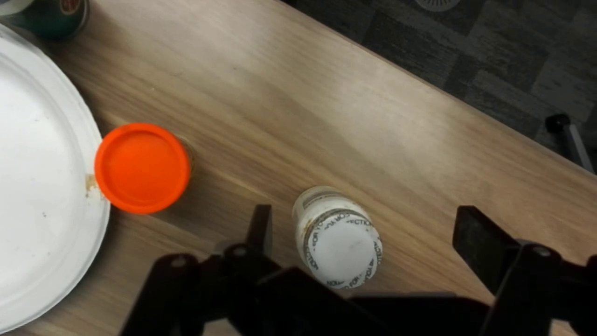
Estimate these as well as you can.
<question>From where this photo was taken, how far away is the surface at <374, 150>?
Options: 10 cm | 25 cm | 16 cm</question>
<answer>25 cm</answer>
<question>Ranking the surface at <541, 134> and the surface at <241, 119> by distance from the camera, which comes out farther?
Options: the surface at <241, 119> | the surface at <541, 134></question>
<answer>the surface at <541, 134></answer>
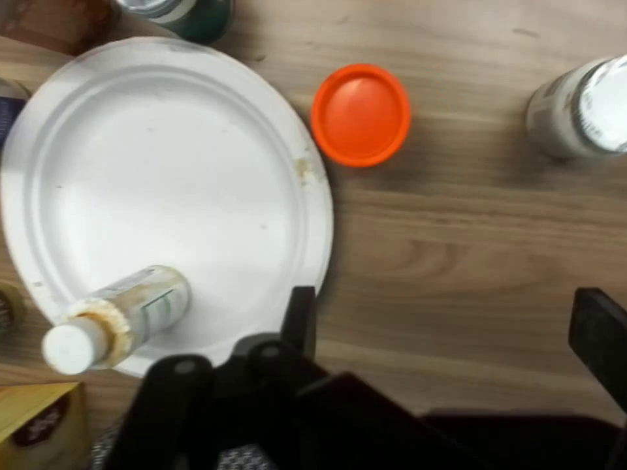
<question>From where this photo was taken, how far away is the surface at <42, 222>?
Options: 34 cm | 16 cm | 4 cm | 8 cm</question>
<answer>34 cm</answer>
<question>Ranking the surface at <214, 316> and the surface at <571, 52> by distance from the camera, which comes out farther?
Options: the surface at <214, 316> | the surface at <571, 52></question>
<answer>the surface at <214, 316></answer>
